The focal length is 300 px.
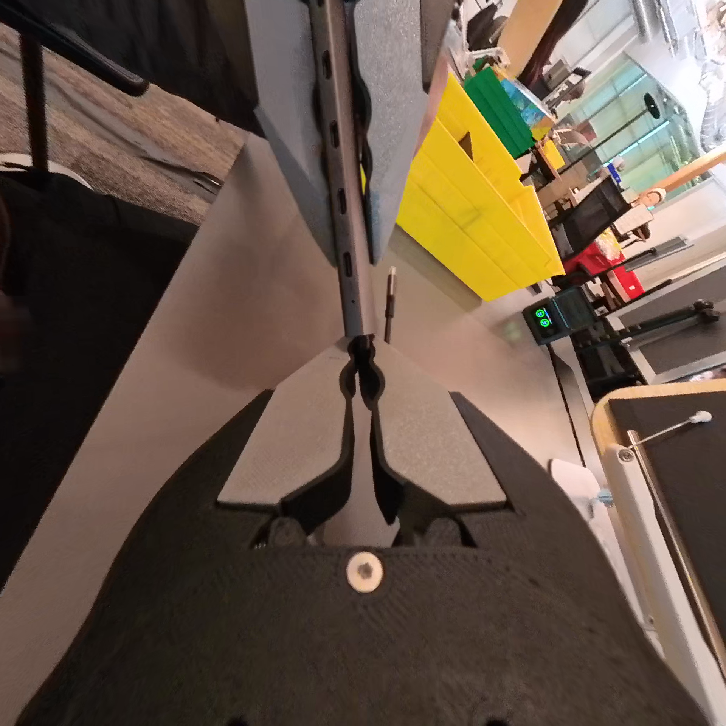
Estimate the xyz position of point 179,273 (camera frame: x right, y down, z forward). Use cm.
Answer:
(-10.5, -5.1, 17.5)

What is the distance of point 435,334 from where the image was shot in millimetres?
336

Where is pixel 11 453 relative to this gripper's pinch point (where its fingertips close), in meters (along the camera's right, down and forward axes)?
(-0.234, 0.075, 0.050)

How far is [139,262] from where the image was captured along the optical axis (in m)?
0.304

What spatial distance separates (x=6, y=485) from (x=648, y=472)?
51.9 cm

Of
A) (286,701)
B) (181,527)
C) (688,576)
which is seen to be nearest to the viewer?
(286,701)

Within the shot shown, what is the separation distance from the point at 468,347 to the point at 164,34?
37.2 centimetres

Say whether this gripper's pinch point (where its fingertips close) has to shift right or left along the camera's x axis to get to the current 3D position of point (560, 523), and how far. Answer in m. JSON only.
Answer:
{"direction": "right", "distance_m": 0.040}

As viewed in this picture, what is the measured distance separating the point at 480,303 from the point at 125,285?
0.428m

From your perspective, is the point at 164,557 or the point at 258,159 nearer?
the point at 164,557

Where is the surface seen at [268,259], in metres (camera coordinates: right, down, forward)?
(-0.069, -0.075, 0.221)

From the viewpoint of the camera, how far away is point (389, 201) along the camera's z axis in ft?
0.391

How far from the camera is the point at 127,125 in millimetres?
1042

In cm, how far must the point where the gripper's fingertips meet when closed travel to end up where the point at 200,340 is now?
9.1

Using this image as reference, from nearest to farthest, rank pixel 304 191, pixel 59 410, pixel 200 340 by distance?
pixel 304 191 → pixel 200 340 → pixel 59 410

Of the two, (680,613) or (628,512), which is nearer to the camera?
(680,613)

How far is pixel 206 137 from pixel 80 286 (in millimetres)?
1371

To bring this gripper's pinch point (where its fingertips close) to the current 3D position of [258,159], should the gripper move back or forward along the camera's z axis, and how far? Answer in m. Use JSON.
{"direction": "forward", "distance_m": 0.102}

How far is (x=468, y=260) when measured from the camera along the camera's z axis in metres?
0.392

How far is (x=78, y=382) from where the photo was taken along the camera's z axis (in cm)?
23.7

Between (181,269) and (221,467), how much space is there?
15.1cm

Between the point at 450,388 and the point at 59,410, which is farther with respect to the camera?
the point at 450,388

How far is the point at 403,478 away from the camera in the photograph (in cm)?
6.9

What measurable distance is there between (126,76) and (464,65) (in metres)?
1.357

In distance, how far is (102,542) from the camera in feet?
0.384

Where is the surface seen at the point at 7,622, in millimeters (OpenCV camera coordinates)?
(-113, 83, 97)

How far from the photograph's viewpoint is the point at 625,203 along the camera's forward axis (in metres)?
1.957
